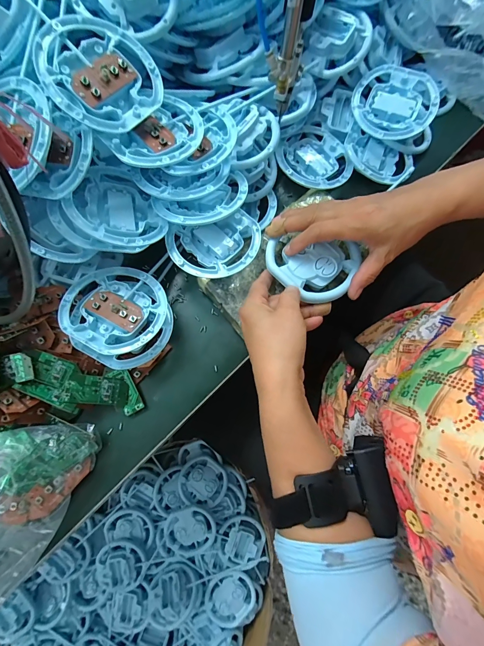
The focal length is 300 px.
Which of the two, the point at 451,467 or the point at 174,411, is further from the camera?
the point at 174,411

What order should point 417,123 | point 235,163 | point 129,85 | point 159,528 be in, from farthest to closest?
point 159,528
point 417,123
point 235,163
point 129,85

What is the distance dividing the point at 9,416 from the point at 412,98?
612 mm

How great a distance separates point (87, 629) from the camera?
66.0 centimetres

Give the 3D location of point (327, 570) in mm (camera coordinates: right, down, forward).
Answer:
(60, 173, 212)

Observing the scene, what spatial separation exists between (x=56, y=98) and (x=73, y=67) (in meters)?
0.041

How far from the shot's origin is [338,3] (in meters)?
0.385

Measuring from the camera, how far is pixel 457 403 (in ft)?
0.564

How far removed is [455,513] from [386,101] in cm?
47.9

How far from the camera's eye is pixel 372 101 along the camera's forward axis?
407mm

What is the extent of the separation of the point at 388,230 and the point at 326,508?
24.8 centimetres

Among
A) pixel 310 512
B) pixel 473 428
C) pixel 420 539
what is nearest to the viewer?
pixel 473 428

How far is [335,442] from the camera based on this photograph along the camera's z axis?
1.312 ft

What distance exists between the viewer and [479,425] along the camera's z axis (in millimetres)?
158

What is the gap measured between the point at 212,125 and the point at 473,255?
0.446 m

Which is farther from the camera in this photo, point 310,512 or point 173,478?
point 173,478

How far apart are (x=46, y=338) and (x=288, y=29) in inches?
14.62

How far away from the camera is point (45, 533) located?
1.007 feet

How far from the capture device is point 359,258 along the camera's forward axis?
337 mm

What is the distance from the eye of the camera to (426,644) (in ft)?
0.573

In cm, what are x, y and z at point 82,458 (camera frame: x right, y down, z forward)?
(-16.3, 13.9, 31.1)

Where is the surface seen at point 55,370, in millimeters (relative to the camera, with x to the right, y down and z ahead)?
(-195, 50, 317)

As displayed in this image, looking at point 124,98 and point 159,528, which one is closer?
point 124,98
